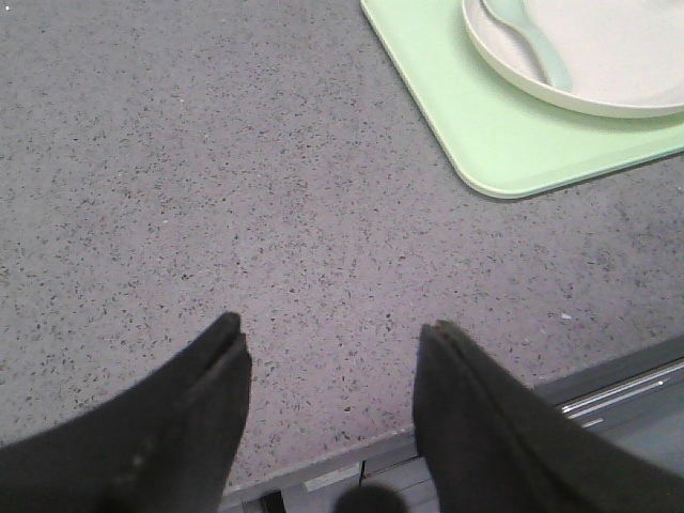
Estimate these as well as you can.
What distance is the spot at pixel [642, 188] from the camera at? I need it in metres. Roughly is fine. 0.36 m
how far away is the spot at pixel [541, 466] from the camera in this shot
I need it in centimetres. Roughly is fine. 7 cm
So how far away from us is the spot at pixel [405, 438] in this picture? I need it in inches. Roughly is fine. 11 in
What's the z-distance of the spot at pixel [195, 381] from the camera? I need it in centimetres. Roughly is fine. 9 cm
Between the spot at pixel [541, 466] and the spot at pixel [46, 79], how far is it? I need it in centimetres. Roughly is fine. 47 cm
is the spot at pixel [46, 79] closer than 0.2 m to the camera nope
